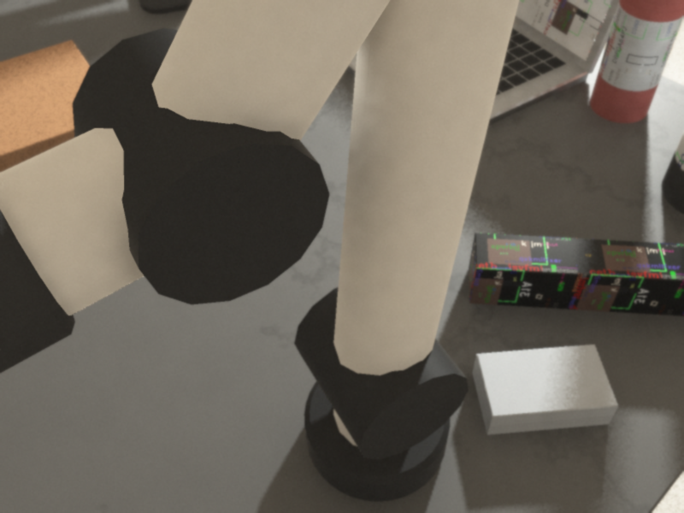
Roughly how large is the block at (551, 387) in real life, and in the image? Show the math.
Actual size ≈ 9.2 cm
Edge pixels: (478, 394), (609, 383)
Size in the image = √((609 - 478)² + (394 - 383)²) = 131 px
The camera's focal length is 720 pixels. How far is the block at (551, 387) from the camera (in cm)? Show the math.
Distance from the camera = focal length · actual size / size in the image = 720 · 9.2 / 131 = 50.6 cm
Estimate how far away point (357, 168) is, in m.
0.312
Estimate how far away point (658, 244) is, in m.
0.568
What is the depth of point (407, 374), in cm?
39.7
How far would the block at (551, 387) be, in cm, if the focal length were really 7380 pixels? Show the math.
Distance from the camera = focal length · actual size / size in the image = 7380 · 9.2 / 131 = 518.3 cm
